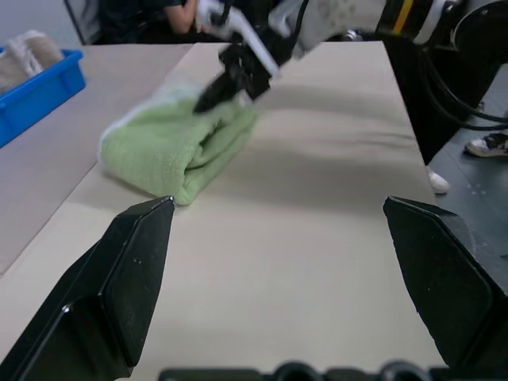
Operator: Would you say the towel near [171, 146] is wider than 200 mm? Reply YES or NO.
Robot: NO
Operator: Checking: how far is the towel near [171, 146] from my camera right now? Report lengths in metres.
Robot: 0.305
